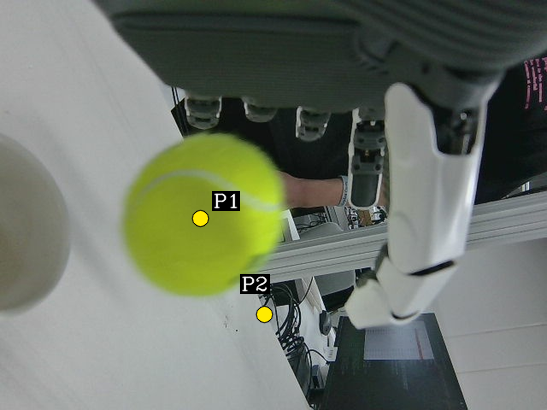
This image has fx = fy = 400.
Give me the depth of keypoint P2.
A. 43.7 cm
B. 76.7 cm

B. 76.7 cm

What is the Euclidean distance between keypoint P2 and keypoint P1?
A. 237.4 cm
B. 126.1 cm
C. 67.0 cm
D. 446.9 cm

C. 67.0 cm

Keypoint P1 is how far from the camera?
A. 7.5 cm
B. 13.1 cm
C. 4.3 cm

B. 13.1 cm

